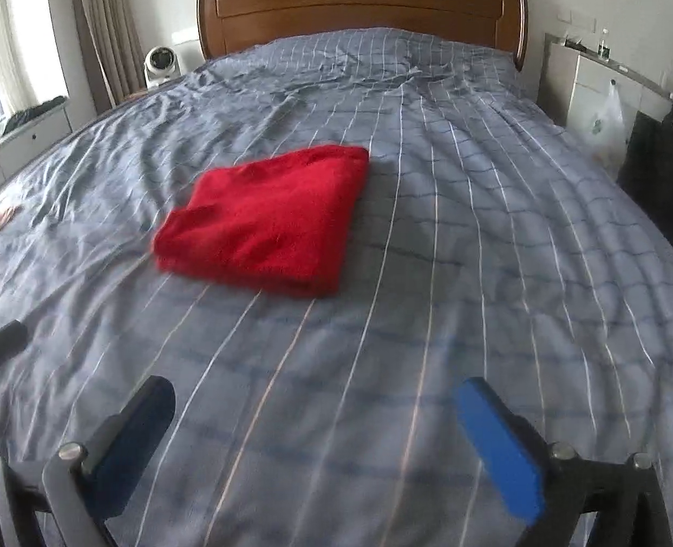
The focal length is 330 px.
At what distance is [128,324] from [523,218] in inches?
16.62

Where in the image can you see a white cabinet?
(597, 90)

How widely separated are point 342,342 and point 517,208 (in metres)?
0.278

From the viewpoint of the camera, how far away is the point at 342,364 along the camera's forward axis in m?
0.218

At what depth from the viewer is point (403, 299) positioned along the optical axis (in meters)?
0.262

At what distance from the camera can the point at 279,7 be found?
50.68 inches

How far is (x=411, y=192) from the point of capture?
377 mm

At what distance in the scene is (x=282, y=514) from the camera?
0.148m

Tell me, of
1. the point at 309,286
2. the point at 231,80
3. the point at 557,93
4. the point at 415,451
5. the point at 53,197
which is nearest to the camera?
the point at 415,451

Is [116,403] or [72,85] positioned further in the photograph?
[72,85]

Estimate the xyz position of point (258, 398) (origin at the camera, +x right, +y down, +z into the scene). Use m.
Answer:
(-0.049, 0.080, 0.198)

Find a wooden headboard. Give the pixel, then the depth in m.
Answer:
[359,3], 1.212 m

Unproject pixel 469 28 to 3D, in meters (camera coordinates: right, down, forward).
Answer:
(0.662, -1.175, 1.193)

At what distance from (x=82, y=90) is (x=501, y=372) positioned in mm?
2526

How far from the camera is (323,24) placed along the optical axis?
51.28 inches

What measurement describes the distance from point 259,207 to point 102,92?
2.271m

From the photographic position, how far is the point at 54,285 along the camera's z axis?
0.911 feet

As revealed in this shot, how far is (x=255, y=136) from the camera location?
52.1 centimetres

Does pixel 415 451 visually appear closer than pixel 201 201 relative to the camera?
Yes
